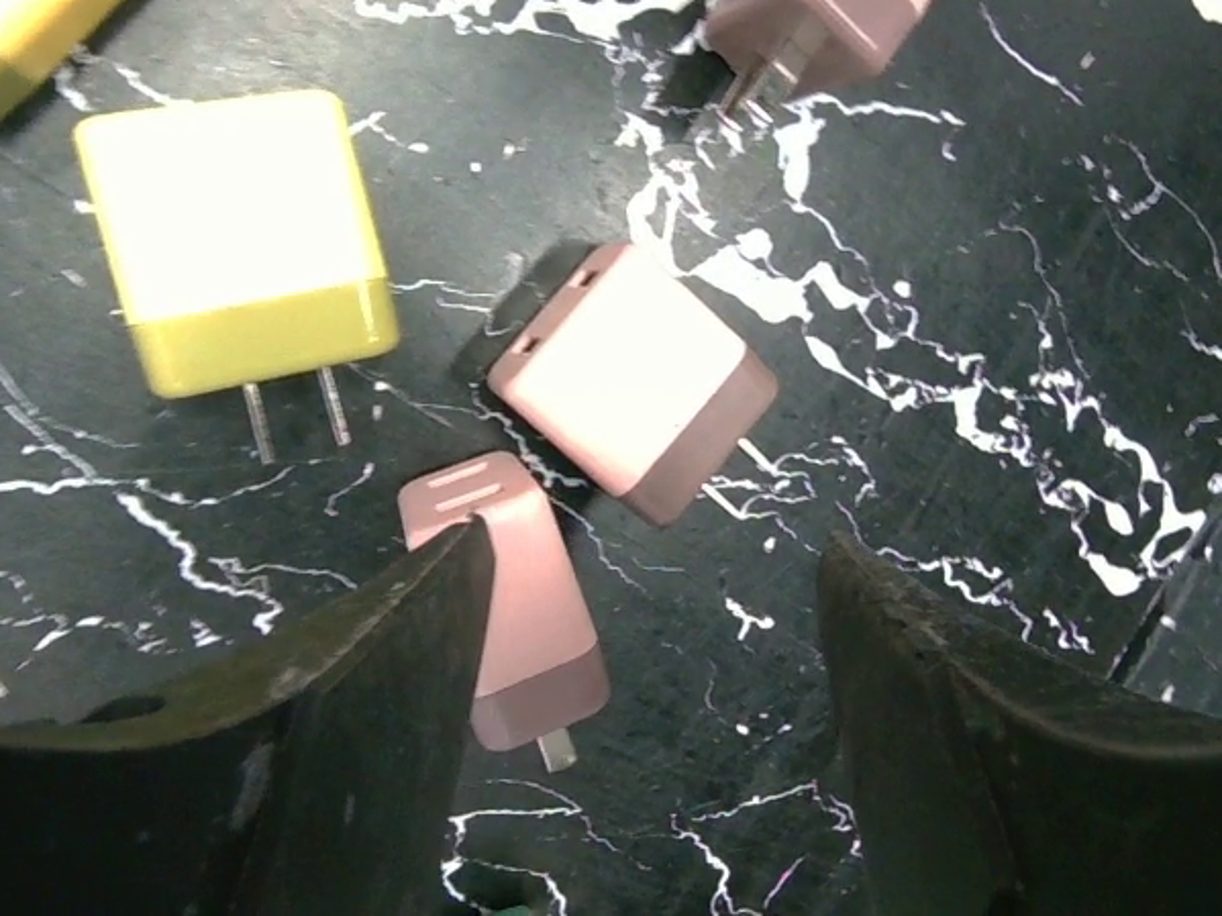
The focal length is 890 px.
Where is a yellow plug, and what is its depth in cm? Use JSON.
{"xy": [227, 190], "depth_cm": 14.0}
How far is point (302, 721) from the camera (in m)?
0.074
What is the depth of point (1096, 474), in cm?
26.1
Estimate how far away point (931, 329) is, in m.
0.228
